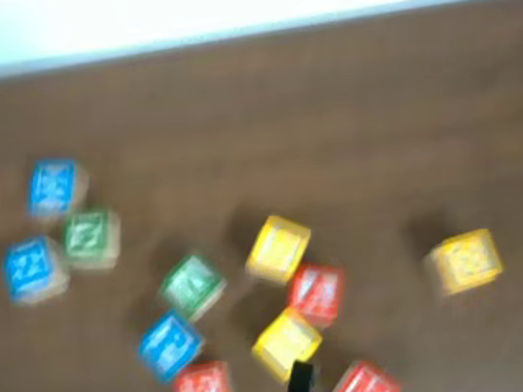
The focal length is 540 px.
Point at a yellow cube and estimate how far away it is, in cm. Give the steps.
Pixel: (277, 252)
Opposite edges: (266, 277), (290, 223)
Apparent size = √((290 - 266)² + (277 - 223)²) = 59 px
Physical size ≈ 4.0 cm
Distance = focal length × physical size / apparent size = 540 × 4.0 / 59 = 36.6 cm
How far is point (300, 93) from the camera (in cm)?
41.0
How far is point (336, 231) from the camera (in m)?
0.38
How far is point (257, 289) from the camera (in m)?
0.38
